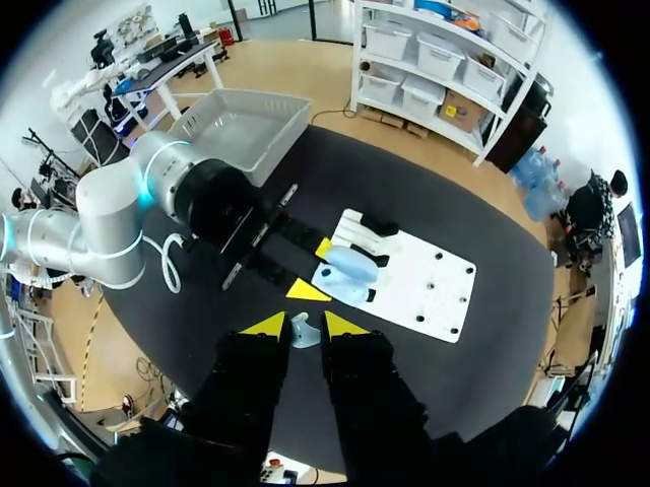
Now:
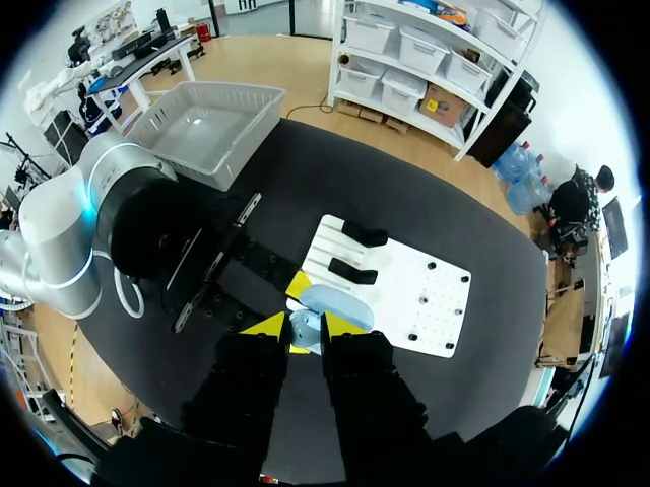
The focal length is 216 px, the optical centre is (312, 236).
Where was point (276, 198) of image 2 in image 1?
[306, 193]
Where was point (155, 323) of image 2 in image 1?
[190, 298]
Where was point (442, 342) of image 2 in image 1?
[447, 326]
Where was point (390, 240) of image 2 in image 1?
[401, 232]
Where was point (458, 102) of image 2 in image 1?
[476, 108]
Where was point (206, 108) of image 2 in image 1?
[239, 112]
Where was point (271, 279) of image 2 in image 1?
[304, 247]
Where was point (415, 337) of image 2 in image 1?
[422, 319]
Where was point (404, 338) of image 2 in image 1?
[412, 319]
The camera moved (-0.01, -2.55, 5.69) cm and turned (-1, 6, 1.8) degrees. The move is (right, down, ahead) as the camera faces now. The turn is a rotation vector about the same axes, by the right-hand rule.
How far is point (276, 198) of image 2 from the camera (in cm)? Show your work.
Match in image 1: (306, 193)
Lens distortion: small
With the camera's turn undone = (306, 193) rotated by (1, -6, -1.8) degrees = (282, 189)
Disparity in y = 189 − 198 = -9 px, too small to triangulate
Depth ≈ 35.9 cm
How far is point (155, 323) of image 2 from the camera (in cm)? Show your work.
Match in image 1: (190, 298)
Lens distortion: too large to triangulate
Depth ≈ 27.0 cm
